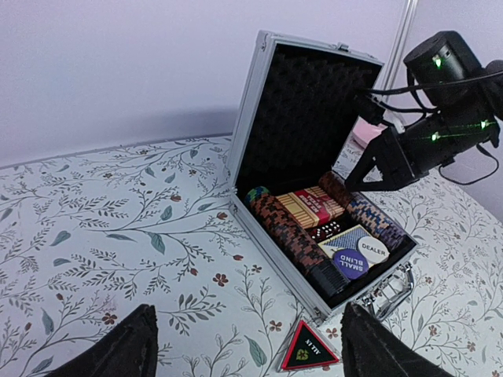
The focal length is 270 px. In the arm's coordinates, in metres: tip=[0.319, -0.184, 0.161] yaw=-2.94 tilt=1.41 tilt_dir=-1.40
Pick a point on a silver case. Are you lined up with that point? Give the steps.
Silver case: pixel (268, 39)
Spot straight below the gripper: below the image
Error right in the image ≈ 0.005 m
Error up in the image ≈ 0.226 m
Image right, in the arm's axes = (cos(yaw), sin(yaw)) = (cos(-2.94), sin(-2.94)) = (-0.980, -0.200)
Image up, in the arm's axes = (-sin(yaw), cos(yaw)) = (0.200, -0.980)
Move = error right * image right + error up * image up = 0.005 * (-0.980, -0.200) + 0.226 * (0.200, -0.980) = (0.040, -0.222) m
Target = tip + move = (0.319, -0.184) + (0.040, -0.222) = (0.359, -0.406) m
Distance to move = sqrt(0.040^2 + (-0.222)^2) = 0.226 m
Lined up (within 0.02 m)? 0.226 >= 0.02, so no
